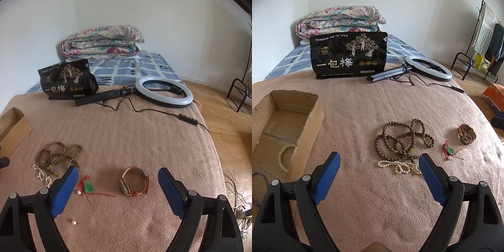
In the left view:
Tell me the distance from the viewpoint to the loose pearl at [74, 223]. 14.8 centimeters
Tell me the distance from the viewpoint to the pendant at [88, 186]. 20.6 centimeters
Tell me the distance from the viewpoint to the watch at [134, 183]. 21.8 centimeters
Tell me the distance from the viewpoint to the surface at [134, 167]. 22.7 centimeters
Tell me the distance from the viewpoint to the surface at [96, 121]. 34.4 centimeters
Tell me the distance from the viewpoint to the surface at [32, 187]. 18.4 centimeters
